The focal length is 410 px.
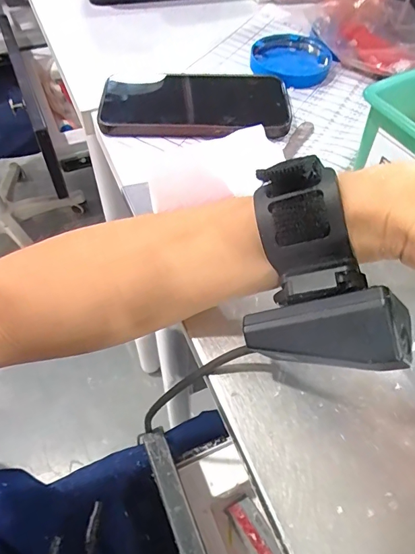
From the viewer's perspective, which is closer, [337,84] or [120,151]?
[120,151]

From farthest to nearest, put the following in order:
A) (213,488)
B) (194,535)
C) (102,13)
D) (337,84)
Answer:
(102,13) > (337,84) > (213,488) > (194,535)

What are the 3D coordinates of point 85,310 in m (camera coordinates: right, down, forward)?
(-0.065, 0.018, 0.219)

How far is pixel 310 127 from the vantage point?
354 mm

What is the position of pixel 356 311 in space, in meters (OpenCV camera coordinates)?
(0.060, 0.014, 0.166)

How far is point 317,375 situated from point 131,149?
0.236m

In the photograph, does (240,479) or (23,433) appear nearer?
(240,479)

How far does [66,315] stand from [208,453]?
0.602ft

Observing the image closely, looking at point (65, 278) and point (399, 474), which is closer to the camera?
point (399, 474)

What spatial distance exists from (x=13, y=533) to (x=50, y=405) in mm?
719

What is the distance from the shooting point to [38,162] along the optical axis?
1.543m

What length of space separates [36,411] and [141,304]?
97.9cm

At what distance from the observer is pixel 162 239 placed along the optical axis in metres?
0.203

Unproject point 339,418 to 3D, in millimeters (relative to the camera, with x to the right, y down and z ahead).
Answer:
(68, 72, 208)

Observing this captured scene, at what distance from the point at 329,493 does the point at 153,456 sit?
13.2 centimetres

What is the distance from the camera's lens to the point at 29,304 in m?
0.226

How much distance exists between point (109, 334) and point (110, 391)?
35.51 inches

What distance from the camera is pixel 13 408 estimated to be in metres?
1.035

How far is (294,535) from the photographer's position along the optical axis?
0.182 metres

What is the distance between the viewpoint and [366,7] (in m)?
0.415

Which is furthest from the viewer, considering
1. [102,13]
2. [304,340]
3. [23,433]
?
[23,433]

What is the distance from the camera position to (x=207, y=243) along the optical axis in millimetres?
193

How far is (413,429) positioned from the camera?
0.671ft
